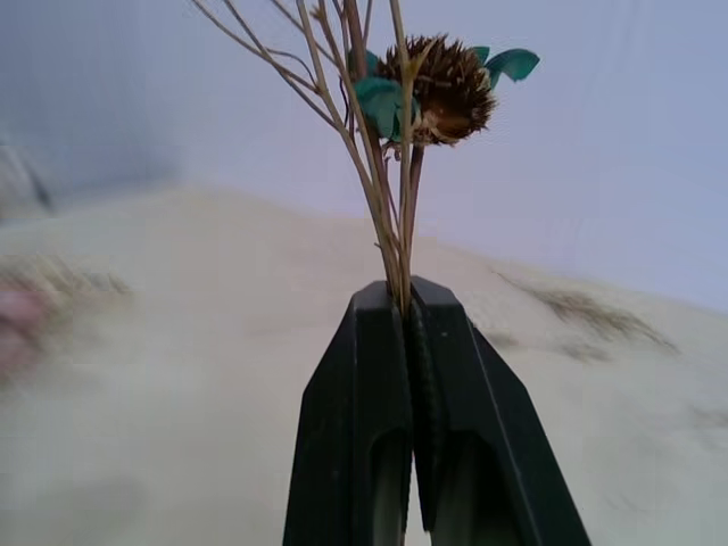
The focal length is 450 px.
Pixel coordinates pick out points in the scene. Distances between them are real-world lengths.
<question>What is the Euclidean distance between point (372, 340) and point (600, 75)?</question>
<answer>Looks like 46.5 cm.</answer>
<question>quick q: point (393, 125) farther from cam than point (134, 294)? (Y/N)</question>
<answer>N</answer>
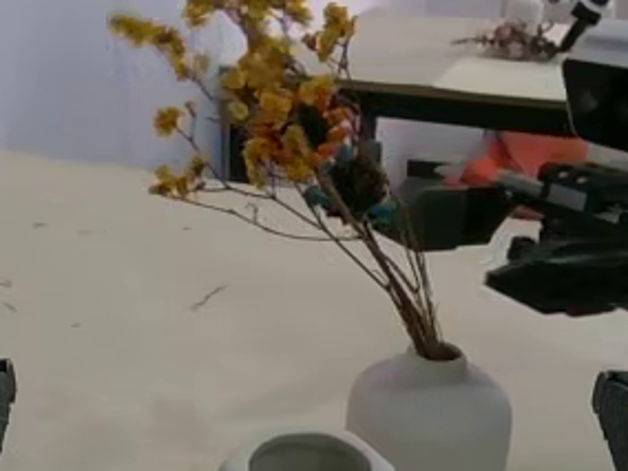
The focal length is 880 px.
<question>What is the Euclidean distance between point (222, 412) and point (25, 286)?</question>
<answer>Looks like 21.4 cm.</answer>
<question>quick q: point (441, 352) farther from cam than point (288, 438)? (Y/N)</question>
<answer>Y</answer>
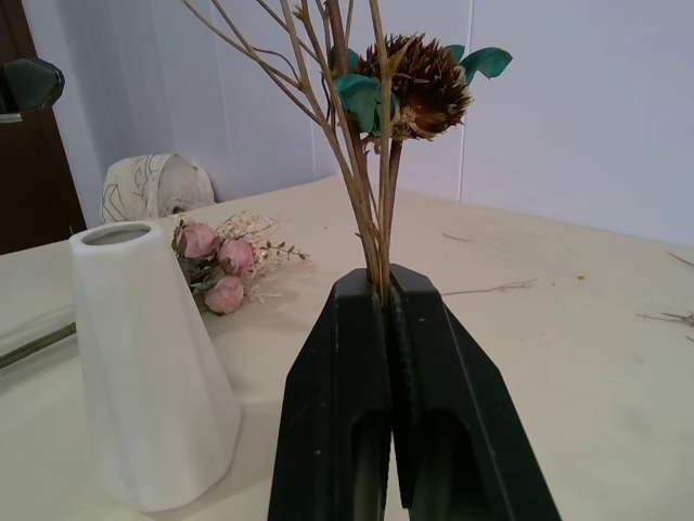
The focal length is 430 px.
<question>What is the Euclidean distance between point (223, 394) and point (151, 240)?</question>
<answer>Looks like 10.1 cm.</answer>
<question>quick q: point (387, 321) farther from cam than point (31, 343)? (Y/N)</question>
<answer>N</answer>
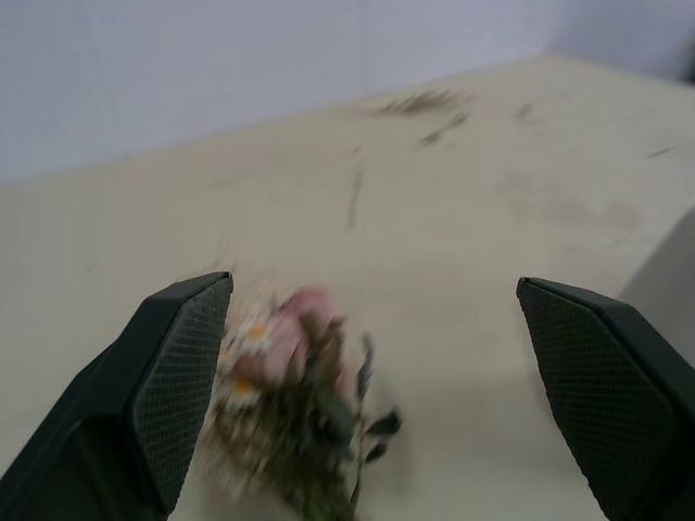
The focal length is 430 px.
<question>What is the Euclidean distance between point (608, 244) and point (599, 494)?</question>
<answer>Looks like 34.9 cm.</answer>
<question>quick q: point (419, 456) farther from cam than point (608, 244)? (Y/N)</question>
<answer>N</answer>
